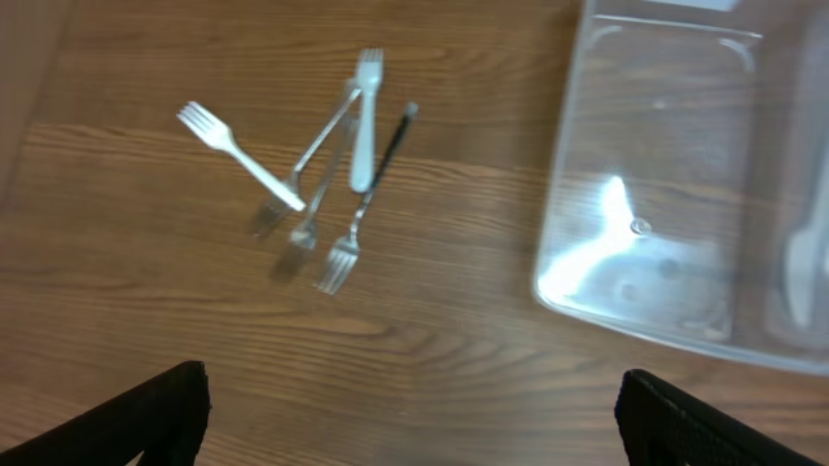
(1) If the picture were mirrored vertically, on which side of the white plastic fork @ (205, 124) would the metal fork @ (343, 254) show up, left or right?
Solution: right
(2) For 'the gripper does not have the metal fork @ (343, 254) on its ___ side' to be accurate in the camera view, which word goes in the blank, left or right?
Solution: right
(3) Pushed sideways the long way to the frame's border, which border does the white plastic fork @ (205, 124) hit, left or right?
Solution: right
